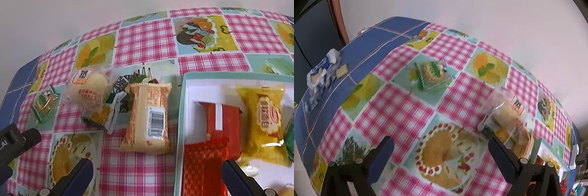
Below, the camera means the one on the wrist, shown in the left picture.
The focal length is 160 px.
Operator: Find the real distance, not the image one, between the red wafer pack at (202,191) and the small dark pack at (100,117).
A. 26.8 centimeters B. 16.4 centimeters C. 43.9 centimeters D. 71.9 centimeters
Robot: B.
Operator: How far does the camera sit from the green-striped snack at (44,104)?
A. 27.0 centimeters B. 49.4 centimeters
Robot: A.
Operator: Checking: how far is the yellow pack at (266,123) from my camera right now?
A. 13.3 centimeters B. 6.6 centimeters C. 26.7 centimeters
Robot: A.
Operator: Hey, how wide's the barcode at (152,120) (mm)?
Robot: 21 millimeters
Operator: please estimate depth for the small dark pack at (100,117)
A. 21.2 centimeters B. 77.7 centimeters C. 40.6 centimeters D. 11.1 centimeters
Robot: A.
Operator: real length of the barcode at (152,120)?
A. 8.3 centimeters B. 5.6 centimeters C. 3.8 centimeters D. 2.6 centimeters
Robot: C.
